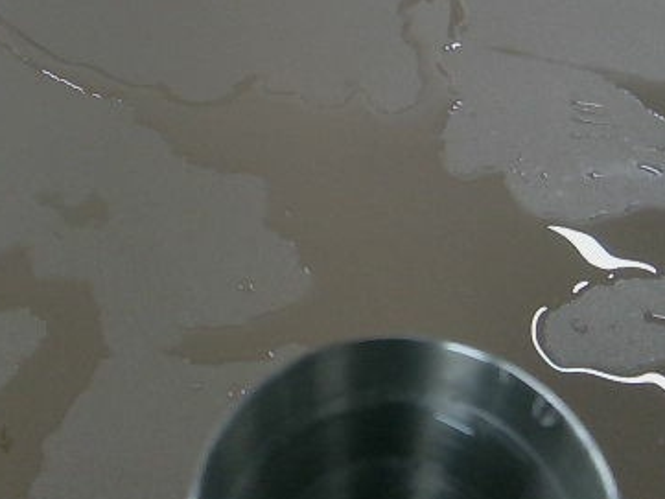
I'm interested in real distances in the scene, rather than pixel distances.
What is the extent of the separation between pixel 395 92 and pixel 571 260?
0.10 meters

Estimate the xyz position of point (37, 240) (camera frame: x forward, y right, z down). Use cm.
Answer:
(28.4, -9.9, -0.3)

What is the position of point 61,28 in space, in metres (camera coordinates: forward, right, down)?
(0.371, -0.120, -0.098)

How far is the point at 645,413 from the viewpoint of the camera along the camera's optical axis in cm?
23.9

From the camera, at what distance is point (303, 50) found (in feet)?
1.18

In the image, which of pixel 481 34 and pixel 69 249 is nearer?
pixel 69 249

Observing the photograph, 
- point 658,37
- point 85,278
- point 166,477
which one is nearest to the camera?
point 166,477

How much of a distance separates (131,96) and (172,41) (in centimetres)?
4.1

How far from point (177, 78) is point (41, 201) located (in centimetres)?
8.3

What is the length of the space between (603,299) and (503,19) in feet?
0.52

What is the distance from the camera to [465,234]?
0.28 m

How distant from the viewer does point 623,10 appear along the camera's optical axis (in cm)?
37.8

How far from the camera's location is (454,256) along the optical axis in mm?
278

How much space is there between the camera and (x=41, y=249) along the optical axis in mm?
281

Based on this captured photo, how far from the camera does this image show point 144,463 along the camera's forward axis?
8.98 inches

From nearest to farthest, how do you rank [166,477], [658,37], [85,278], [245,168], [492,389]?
[492,389], [166,477], [85,278], [245,168], [658,37]

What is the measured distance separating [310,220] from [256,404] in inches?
7.33

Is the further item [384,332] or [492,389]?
[384,332]

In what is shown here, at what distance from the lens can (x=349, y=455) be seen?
119 millimetres

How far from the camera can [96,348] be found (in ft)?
0.83

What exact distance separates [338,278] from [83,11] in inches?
7.74

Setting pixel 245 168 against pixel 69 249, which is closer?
pixel 69 249

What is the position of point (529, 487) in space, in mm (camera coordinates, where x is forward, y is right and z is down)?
(110, 25, 30)
